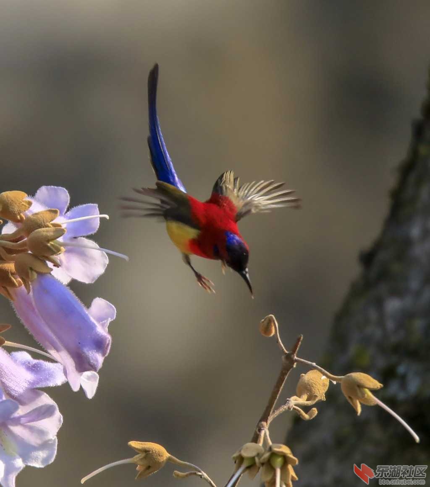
Relative to the camera, the fuzzy flower bud at [142, 459] sits at a depth of 51 cm.
By my estimate, the hovering bird is 61 cm from the camera.
From where the picture was taken, the brown stem at [278, 385] is about 49 cm away.
Seen from the camera, the purple flower at [67, 329] lies at a depth of 52 cm.
The segment joining the fuzzy flower bud at [142, 459] and the brown stem at [278, 385] has a length of 7 cm.
The camera is separated from point [6, 282] by 53 cm.
In this image, the depth of point [51, 256] is roughly 53 cm.
Point [5, 385] lies at roughly 53 cm from the camera.
